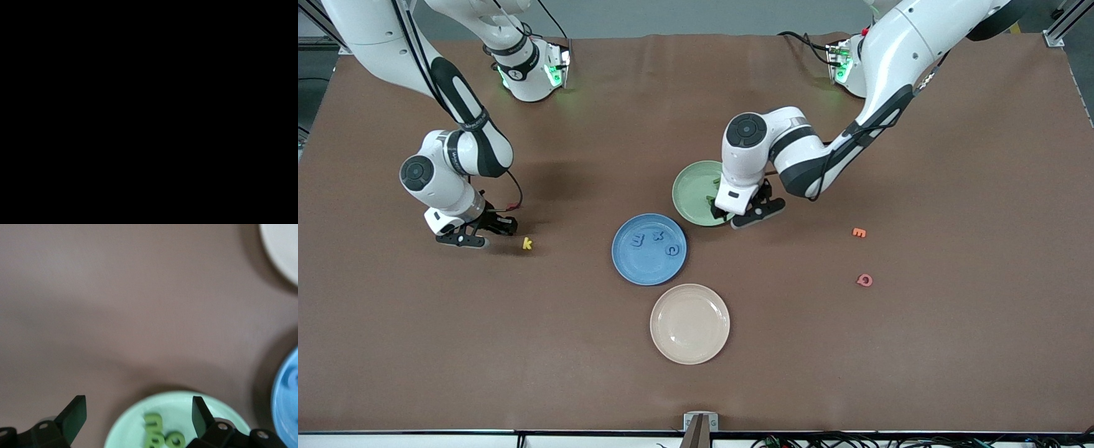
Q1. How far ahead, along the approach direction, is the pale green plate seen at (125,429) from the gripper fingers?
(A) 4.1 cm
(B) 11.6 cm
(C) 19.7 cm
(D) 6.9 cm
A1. (D) 6.9 cm

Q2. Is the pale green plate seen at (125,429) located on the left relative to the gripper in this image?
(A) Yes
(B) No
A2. (A) Yes

